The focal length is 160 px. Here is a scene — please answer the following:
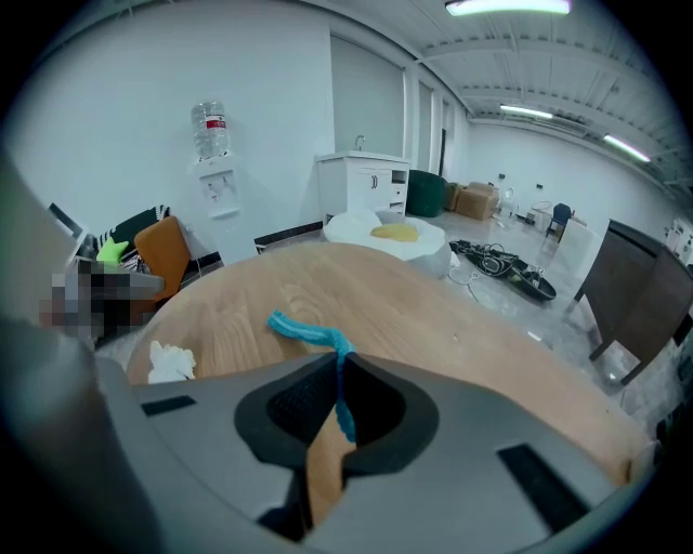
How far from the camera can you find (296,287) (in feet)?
0.810

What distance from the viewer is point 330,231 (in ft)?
3.522

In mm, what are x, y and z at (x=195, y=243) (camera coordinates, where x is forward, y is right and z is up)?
(1116, -1296, 251)

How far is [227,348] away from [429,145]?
4053 millimetres

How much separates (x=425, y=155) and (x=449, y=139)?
1.184 m

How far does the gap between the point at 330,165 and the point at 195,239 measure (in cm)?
137.9

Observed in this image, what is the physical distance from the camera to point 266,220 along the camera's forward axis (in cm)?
145.2

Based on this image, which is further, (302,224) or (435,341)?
(302,224)

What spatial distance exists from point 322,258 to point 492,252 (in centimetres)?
152.7

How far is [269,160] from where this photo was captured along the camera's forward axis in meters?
1.207

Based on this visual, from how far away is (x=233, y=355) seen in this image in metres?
0.148

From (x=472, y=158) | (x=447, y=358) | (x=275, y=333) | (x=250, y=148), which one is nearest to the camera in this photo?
(x=447, y=358)

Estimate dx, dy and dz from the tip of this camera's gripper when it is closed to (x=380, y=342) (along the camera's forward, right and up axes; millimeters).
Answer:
(57, 45, -21)

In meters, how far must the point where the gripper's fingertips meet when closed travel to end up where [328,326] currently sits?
0.080

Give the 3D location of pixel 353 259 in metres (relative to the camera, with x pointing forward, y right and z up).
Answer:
(0.312, 0.017, 0.026)

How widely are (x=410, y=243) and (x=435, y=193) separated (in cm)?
174.6

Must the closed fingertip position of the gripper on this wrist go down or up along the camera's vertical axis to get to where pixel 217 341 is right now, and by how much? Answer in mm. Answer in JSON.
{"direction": "down", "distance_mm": 31}

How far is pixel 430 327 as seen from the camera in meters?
0.175

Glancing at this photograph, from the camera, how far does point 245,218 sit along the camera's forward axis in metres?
1.087

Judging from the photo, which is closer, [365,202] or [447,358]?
[447,358]

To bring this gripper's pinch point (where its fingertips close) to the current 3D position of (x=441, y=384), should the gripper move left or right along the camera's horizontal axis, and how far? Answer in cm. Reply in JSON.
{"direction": "right", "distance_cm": 5.3}

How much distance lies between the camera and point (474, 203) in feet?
7.691

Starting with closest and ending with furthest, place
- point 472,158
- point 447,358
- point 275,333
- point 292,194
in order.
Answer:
point 447,358
point 275,333
point 292,194
point 472,158

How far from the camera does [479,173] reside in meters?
3.253

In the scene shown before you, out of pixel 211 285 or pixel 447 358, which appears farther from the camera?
pixel 211 285

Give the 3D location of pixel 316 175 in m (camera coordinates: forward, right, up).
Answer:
(1.536, -0.288, 1.008)

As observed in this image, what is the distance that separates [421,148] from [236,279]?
3664 millimetres
